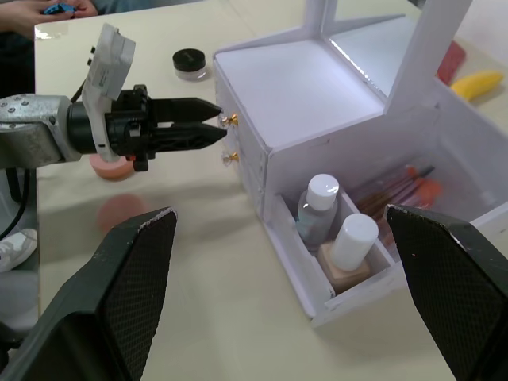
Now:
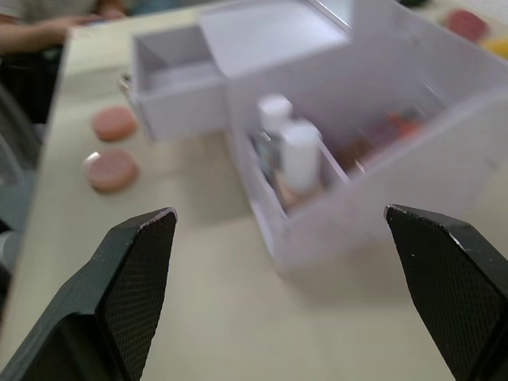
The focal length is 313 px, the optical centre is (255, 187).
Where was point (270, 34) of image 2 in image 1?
[300, 90]
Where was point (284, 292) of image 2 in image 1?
[323, 350]
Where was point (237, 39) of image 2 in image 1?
[268, 94]
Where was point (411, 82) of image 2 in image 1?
[429, 141]
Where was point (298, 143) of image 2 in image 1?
[360, 241]
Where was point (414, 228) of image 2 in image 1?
on the gripper
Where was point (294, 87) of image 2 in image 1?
[330, 154]
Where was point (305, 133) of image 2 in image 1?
[366, 229]
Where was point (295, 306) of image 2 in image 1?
[335, 365]
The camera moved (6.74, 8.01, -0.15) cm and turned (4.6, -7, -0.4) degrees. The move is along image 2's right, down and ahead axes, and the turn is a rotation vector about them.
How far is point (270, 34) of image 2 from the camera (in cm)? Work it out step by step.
Same point in image 1: (300, 90)
Lens distortion: small
Corrected for the turn = (300, 90) rotated by (-4.6, 7, 0.4) degrees = (339, 115)
Shift in y = 115 - 34 = 81 px
Pixels from centre = 115 - 187 = -72 px
Depth = (focal length * move down - pixels from centre * move ahead) / shift = (313 * 8.01 - (-72) * (-0.15)) / 81 = (2507.13 - 10.8) / 81 = 2496.33 / 81 = 30.8 cm
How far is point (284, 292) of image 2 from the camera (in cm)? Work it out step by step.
Same point in image 1: (323, 350)
Lens distortion: small
Corrected for the turn = (323, 350) rotated by (-4.6, 7, 0.4) degrees = (367, 391)
Shift in y = 391 - 292 = 99 px
Pixels from centre = 391 - 187 = 204 px
Depth = (focal length * move down - pixels from centre * move ahead) / shift = (313 * 8.01 - 204 * (-0.15)) / 99 = (2507.13 - (-30.6)) / 99 = 2537.73 / 99 = 25.6 cm
